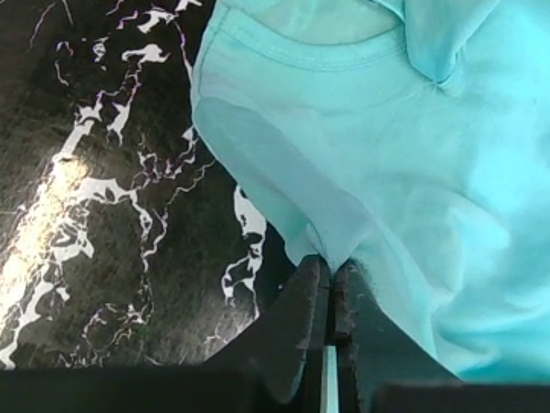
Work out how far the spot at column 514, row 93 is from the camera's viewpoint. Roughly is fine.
approx. 13 in
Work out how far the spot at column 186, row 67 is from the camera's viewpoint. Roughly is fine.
approx. 13 in
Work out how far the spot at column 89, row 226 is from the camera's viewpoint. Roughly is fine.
approx. 13 in
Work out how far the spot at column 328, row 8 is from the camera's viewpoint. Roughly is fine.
approx. 13 in
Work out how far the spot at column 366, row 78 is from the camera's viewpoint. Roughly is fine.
approx. 13 in
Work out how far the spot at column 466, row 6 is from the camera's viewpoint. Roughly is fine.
approx. 12 in
